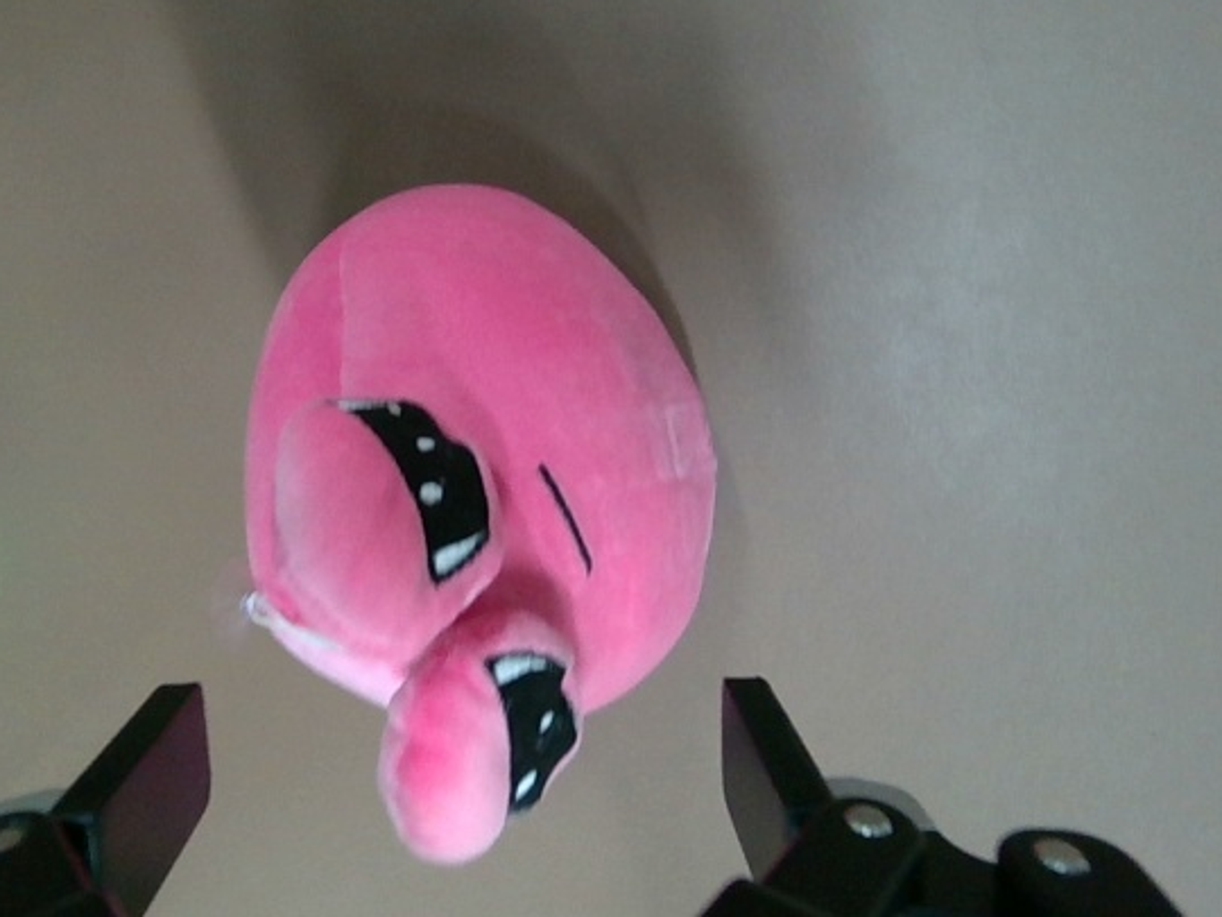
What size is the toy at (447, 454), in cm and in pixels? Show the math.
Real size: about 16.7 cm
Edges: (313, 253), (612, 701)
Size in pixels = sqrt((612 - 313)^2 + (701 - 253)^2) = 539 px
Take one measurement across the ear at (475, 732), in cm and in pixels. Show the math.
Real size: about 5.6 cm
Edges: (392, 816), (565, 643)
Size in pixels = sqrt((565 - 392)^2 + (816 - 643)^2) = 245 px
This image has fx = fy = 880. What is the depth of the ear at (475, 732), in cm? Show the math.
Depth = focal length * real size / size in pixels = 880 * 5.6 / 245 = 20.1 cm
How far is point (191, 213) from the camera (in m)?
0.392
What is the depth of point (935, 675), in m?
0.338
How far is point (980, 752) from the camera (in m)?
0.340
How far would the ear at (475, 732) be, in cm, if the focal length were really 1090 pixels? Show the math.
Depth = focal length * real size / size in pixels = 1090 * 5.6 / 245 = 24.9 cm
